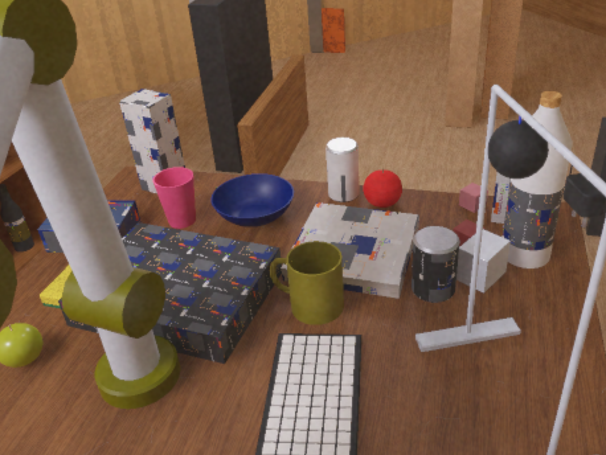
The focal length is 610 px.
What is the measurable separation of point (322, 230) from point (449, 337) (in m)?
0.333

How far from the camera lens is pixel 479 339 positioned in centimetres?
93.1

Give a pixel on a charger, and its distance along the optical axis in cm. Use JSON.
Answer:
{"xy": [584, 197], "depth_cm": 54.4}

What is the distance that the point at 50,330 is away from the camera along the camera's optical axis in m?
1.033

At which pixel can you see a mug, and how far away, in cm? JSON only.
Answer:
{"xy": [312, 290], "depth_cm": 95.2}

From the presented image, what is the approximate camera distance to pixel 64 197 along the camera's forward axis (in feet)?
2.271

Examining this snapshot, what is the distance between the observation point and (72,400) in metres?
0.910

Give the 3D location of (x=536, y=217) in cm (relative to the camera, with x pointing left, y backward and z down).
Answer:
(-39.1, -100.5, -1.6)

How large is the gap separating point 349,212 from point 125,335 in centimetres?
53.4

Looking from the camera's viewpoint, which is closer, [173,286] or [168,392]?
[168,392]

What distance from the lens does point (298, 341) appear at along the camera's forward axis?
3.097ft

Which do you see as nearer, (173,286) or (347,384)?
(347,384)

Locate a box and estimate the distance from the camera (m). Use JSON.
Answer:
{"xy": [488, 261], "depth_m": 0.987}

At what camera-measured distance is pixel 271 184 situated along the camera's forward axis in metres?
1.297

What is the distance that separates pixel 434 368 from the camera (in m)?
0.902

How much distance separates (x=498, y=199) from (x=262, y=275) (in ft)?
1.571

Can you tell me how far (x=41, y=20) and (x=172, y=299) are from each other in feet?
1.669

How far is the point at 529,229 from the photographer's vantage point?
1.022 m

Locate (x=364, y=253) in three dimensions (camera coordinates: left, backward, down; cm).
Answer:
(-11.0, -108.8, 4.6)
